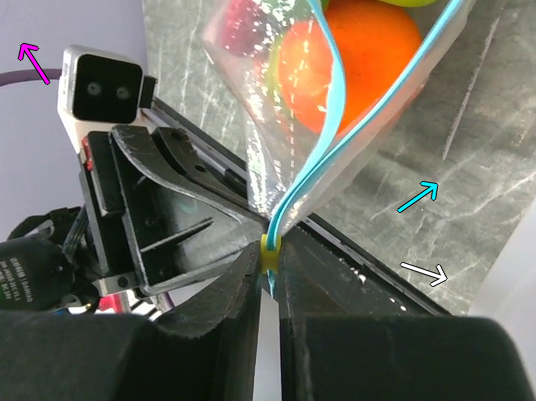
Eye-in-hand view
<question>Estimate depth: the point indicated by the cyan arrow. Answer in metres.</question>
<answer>Around 0.244m.</answer>
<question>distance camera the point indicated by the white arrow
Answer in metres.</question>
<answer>Around 0.257m.</answer>
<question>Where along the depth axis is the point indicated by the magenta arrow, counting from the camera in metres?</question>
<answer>Around 0.506m.</answer>
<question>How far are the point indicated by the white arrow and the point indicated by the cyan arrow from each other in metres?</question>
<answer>Around 0.069m.</answer>
